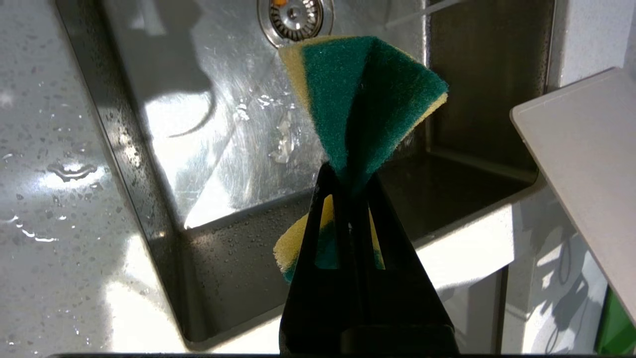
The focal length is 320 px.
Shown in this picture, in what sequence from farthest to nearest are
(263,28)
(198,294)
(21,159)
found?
(263,28) > (198,294) > (21,159)

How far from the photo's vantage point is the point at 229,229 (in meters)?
0.461

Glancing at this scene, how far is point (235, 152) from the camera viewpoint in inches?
18.26

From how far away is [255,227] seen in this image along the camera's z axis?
0.458m

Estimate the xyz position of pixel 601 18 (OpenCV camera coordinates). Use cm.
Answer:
(36.8, -21.4, 41.7)

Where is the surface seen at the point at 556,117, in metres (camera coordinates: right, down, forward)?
(0.292, -0.080, 0.393)

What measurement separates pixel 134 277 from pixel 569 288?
0.715m

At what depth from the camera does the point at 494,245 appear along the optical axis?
0.430 m

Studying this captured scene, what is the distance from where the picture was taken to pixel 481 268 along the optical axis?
431 mm

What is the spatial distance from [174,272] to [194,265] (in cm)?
6.8

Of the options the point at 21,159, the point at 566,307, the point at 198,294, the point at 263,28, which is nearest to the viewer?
the point at 21,159

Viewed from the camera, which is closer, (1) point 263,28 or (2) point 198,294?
(2) point 198,294

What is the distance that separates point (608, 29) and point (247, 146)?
0.516 meters

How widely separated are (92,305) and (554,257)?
0.627 meters

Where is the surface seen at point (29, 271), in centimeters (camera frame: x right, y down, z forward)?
(-18.0, 5.5, 20.0)

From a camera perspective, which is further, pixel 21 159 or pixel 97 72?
pixel 97 72

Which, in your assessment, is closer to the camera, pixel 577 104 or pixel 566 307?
pixel 577 104

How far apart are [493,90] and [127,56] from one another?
50.1 centimetres

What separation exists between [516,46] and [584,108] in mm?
119

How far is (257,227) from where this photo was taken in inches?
18.02

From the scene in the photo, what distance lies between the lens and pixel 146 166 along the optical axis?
0.361 metres

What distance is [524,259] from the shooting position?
507 mm

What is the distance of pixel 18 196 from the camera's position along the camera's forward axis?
18.9 cm
